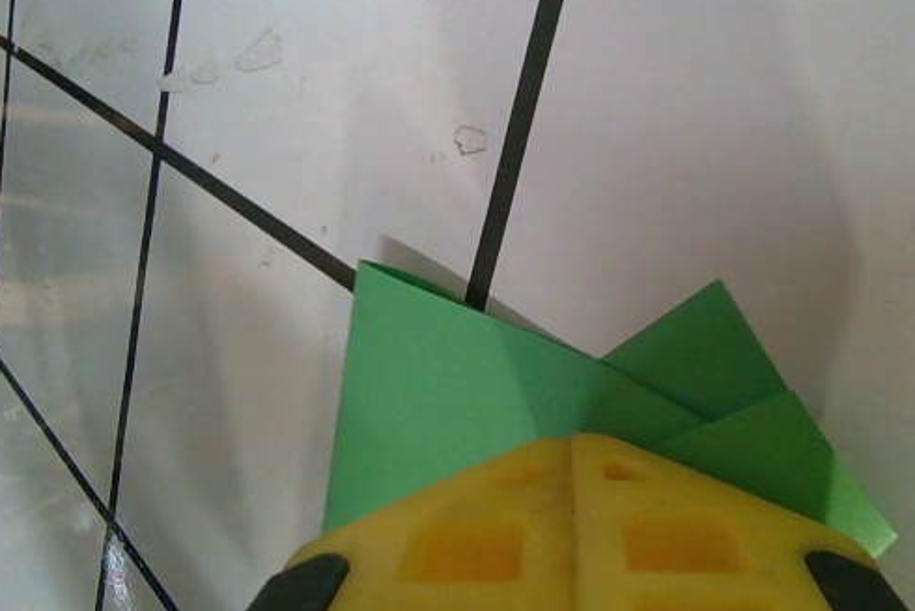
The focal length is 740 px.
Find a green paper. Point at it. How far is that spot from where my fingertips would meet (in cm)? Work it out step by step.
Where the fingertips would meet: pixel (572, 476), depth: about 9.3 cm
Green paper: pixel (699, 355), depth: about 8.4 cm
Ahead = object depth - fingertip depth = 8.4 - 9.3 = -0.9 cm
Right of the fingertips: about 1.4 cm
Down from the fingertips: about -1.7 cm
Straight-line distance = sqrt(ahead^2 + right^2 + down^2) = sqrt((-0.9)^2 + 1.4^2 + (-1.7)^2) = 2.4 cm
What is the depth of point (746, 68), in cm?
8.0
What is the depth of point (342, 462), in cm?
12.4
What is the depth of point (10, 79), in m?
0.220
